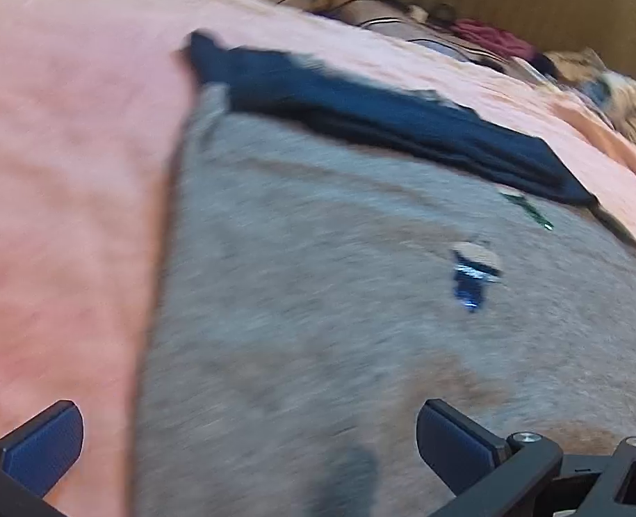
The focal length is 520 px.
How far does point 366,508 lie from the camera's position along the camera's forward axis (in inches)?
5.89

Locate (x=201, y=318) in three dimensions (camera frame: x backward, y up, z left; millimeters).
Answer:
(-191, -22, 43)

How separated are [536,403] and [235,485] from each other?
144 millimetres

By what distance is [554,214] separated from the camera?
1.383ft

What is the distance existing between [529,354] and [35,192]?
0.829 feet

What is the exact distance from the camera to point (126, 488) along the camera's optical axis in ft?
0.431

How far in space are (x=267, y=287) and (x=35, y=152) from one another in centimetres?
14.4

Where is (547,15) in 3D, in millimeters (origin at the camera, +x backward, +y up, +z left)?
(-1639, 889, -870)

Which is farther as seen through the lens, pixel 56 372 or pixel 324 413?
pixel 324 413

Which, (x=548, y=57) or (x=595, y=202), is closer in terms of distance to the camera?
(x=595, y=202)

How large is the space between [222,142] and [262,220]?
0.078 metres

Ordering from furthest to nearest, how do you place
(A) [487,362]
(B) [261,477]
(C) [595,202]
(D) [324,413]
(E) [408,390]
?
(C) [595,202]
(A) [487,362]
(E) [408,390]
(D) [324,413]
(B) [261,477]

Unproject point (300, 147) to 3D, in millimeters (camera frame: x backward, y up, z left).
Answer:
(-333, 72, 10)

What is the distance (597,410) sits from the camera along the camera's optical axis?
0.227 m

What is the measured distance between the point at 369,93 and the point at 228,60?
125 millimetres

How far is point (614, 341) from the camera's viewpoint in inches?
11.45

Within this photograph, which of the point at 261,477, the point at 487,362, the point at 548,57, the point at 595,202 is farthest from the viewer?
the point at 548,57

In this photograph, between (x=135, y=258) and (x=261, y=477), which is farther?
(x=135, y=258)

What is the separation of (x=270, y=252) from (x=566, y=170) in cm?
40.3

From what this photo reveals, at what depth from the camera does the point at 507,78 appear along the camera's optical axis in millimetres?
892

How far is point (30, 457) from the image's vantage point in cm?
9.2

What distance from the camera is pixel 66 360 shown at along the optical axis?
0.512 feet

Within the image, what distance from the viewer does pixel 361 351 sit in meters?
0.206
